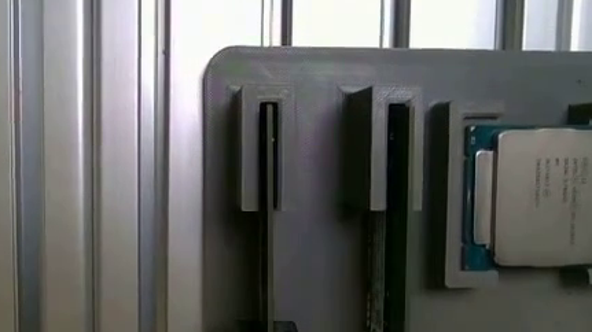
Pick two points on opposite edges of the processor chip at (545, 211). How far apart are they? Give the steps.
Real span ≈ 4.2 cm
Endpoints: (545, 128), (545, 266)
Span in pixels = 266 - 128 = 138 px
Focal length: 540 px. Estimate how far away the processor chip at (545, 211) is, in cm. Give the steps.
Depth = focal length · real span / span in pixels = 540 · 4.2 / 138 = 16.4 cm
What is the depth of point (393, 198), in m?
0.153
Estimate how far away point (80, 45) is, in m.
0.172
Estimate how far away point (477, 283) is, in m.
0.165
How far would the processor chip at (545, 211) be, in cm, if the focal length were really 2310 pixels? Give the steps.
Depth = focal length · real span / span in pixels = 2310 · 4.2 / 138 = 70.3 cm
